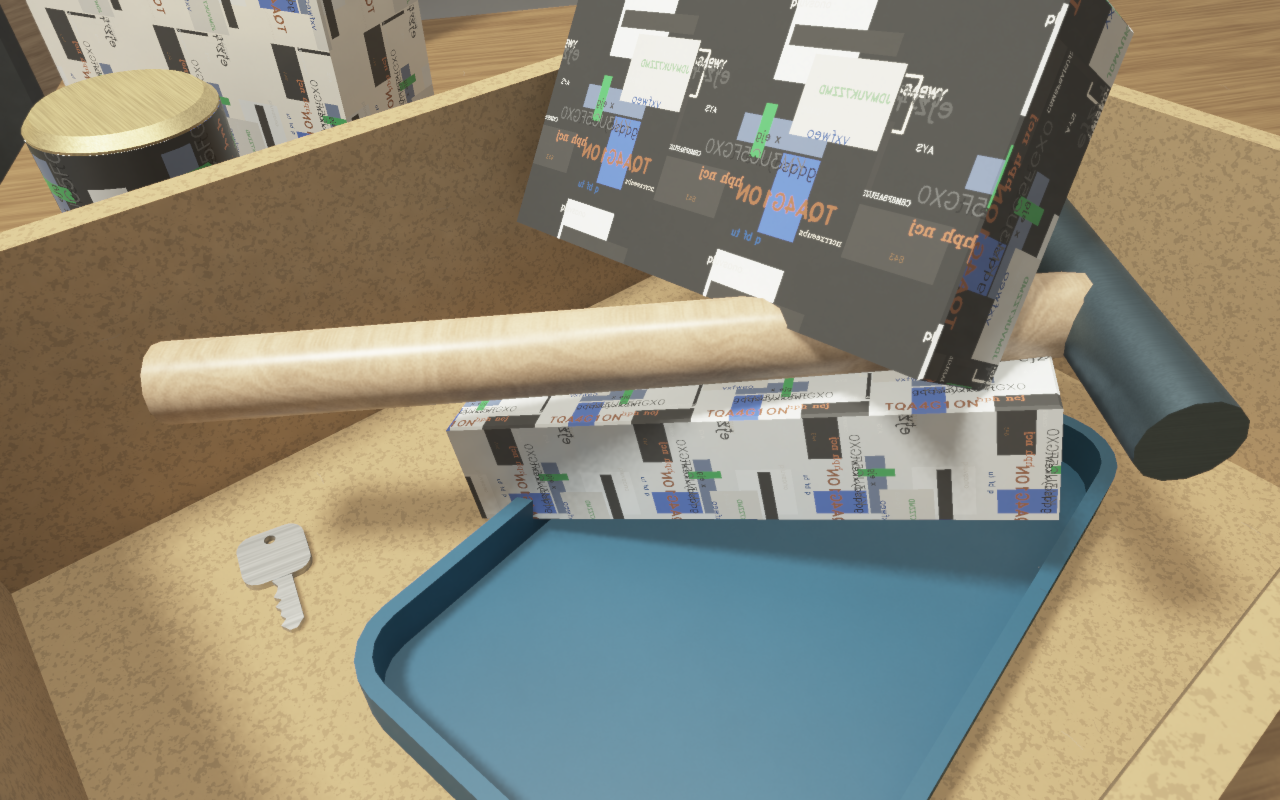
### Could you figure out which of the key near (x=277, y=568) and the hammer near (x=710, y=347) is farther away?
The key

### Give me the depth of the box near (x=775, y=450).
Approximately 264 millimetres

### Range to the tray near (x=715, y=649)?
Approximately 278 millimetres

